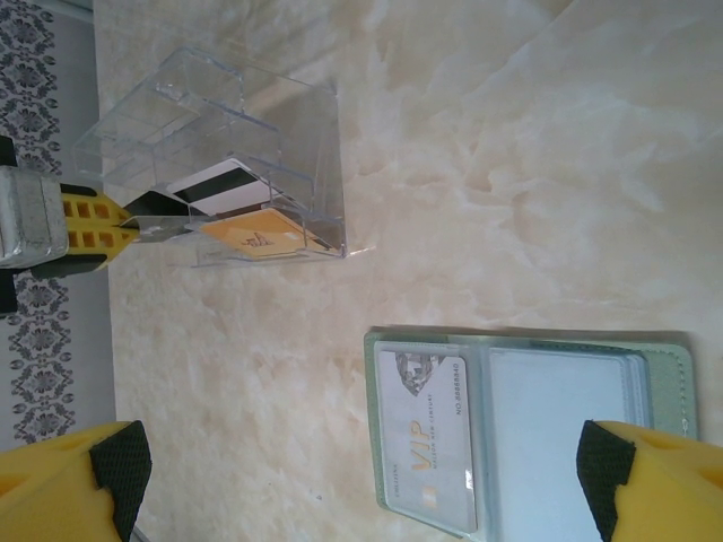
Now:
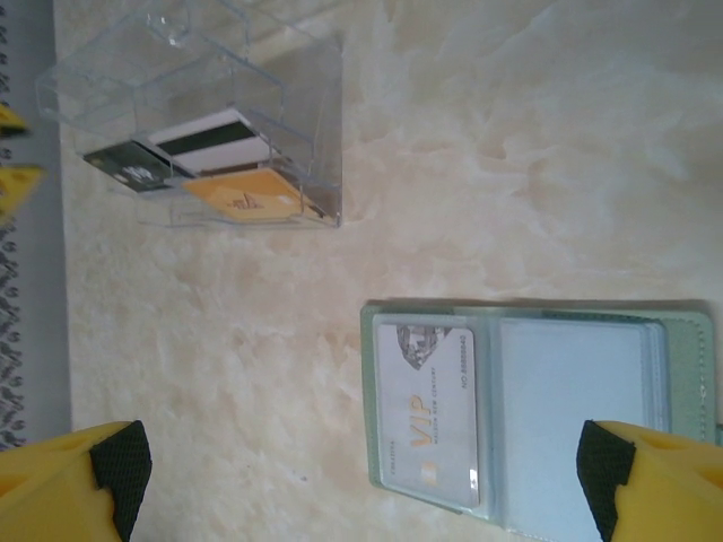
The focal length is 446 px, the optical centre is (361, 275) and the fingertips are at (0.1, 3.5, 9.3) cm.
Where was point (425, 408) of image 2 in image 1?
[423, 433]
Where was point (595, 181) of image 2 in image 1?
[576, 212]
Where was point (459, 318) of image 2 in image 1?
[452, 347]
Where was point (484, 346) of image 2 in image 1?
[475, 374]
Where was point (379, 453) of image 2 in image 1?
[383, 475]
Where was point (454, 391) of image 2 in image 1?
[449, 418]
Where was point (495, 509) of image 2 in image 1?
[491, 534]
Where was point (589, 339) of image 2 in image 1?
[573, 369]
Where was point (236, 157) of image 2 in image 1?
[242, 200]
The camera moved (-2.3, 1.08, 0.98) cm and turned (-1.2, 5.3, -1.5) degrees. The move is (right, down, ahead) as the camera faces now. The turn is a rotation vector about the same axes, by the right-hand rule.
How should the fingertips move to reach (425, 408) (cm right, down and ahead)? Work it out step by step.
Same point in image 1: (423, 433)
Lens distortion: small
Without the rotation = (423, 433) rotated by (1.2, -5.3, 1.5) degrees = (377, 422)
Parallax in x = 377 - 425 = -48 px
Pixels from centre = 377 - 361 = 16 px
Depth = (focal length * move right - pixels from centre * move ahead) / parallax = (446 * (-2.3) - 16 * 0.98) / (-48) = (-1025.8 - 15.68) / (-48) = -1041.48 / (-48) = 21.7 cm
Right of the camera = (x - centre x) * depth / focal length = (425 - 361) * 21.7 / 446 = 3.1 cm
Down from the camera = (y - centre y) * depth / focal length = (408 - 275) * 21.7 / 446 = 6.5 cm
Offset = (right, down, depth) - fingertips = (3.1, 6.5, 21.7) - (0.1, 3.5, 9.3) = (3.0, 3.0, 12.4) cm
Is that point where the fingertips would close? no
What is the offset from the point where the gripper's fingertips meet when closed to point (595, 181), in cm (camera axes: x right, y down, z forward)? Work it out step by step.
Same point in image 1: (576, 212)
Lens distortion: small
Without the rotation = (576, 212) rotated by (1.2, -5.3, 1.5) degrees = (529, 210)
Parallax in x = 529 - 595 = -66 px
Pixels from centre = 529 - 361 = 168 px
Depth = (focal length * move right - pixels from centre * move ahead) / parallax = (446 * (-2.3) - 168 * 0.98) / (-66) = (-1025.8 - 164.64) / (-66) = -1190.44 / (-66) = 18.0 cm
Right of the camera ~ 9.6 cm
Down from the camera ~ -3.9 cm
Offset = (right, down, depth) - fingertips = (9.6, -3.9, 18.0) - (0.1, 3.5, 9.3) = (9.5, -7.4, 8.7) cm
Is that point where the fingertips would close? no
